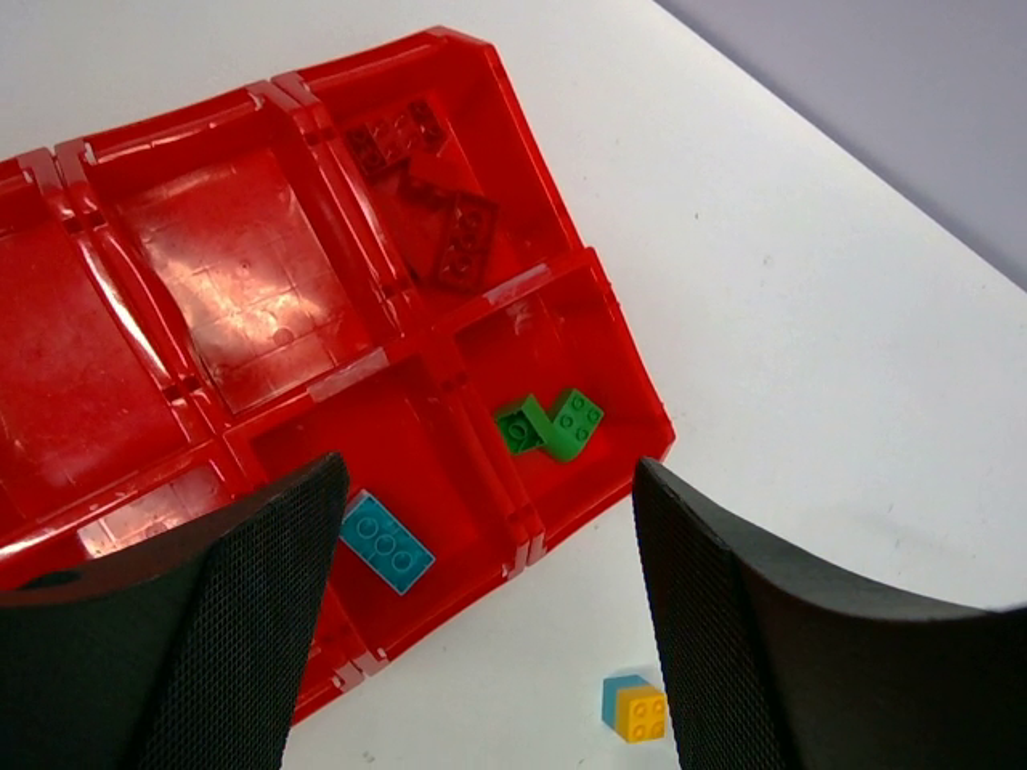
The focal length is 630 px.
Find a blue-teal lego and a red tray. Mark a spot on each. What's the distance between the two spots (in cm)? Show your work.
Blue-teal lego: pixel (376, 536), depth ~ 39.4 cm
Red tray: pixel (326, 257), depth ~ 40.7 cm
Difference across the image ~ 18.1 cm
Depth difference = 40.7 - 39.4 = 1.3 cm
Straight-line distance = sqrt(difference across the image**2 + depth difference**2) = sqrt(18.1**2 + 1.3**2) = 18.1 cm
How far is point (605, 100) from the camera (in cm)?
49.2
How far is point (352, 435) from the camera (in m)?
0.407
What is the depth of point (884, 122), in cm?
55.0
